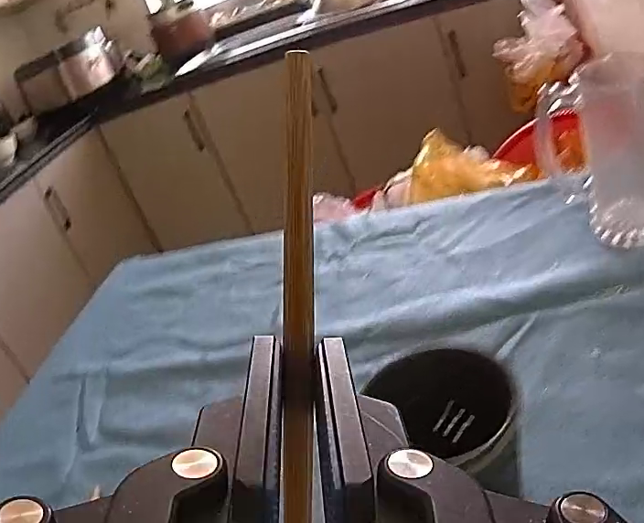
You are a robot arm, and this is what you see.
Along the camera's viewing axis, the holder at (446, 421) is 30 cm out.
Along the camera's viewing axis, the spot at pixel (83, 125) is 160 cm out.
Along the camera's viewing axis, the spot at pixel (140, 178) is 175 cm out.
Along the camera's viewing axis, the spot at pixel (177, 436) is 44 cm out.
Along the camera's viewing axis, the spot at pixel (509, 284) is 46 cm out.
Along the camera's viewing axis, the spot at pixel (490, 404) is 27 cm out.
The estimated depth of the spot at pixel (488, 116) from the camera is 145 cm.
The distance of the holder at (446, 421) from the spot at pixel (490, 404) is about 4 cm.
